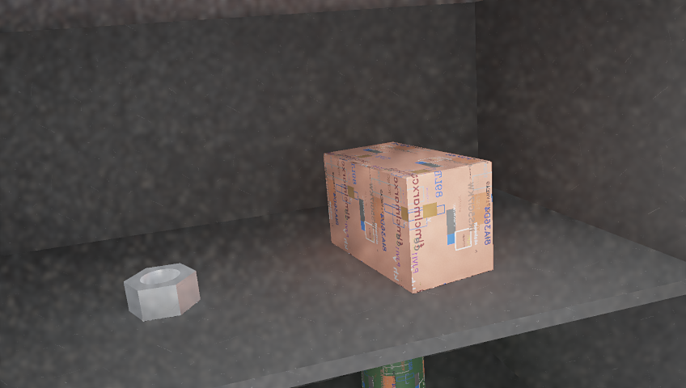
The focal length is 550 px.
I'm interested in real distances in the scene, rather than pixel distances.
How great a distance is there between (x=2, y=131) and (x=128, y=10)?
0.625 feet

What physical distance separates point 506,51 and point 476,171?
0.716ft

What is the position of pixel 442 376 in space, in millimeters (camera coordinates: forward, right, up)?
(593, 107, -196)

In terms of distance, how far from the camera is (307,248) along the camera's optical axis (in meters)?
0.439

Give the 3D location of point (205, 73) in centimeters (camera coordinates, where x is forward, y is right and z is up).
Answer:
(50.0, -12.4, 11.0)

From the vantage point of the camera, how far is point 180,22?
1.592 feet

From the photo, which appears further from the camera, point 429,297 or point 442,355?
point 442,355

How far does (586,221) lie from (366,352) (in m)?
0.251

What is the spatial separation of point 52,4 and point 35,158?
8.46 inches

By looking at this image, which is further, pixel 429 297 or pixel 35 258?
pixel 35 258

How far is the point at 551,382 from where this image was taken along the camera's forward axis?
20.60 inches

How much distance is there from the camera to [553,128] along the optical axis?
464 mm

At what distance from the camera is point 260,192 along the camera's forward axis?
0.538m

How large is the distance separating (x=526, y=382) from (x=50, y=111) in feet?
1.710

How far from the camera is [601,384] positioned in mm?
453

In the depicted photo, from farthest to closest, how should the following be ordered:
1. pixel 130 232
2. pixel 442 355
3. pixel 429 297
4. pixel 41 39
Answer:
pixel 442 355, pixel 130 232, pixel 41 39, pixel 429 297

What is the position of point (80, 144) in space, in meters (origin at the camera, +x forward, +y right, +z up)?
(0.484, -0.230, 0.044)

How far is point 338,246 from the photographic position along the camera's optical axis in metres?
0.436

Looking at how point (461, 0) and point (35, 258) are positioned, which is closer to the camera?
point (35, 258)

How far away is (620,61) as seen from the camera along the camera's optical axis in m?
0.384

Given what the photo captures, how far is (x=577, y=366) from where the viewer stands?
1.578ft

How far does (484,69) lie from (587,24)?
0.152 m

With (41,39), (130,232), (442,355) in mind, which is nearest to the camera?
(41,39)
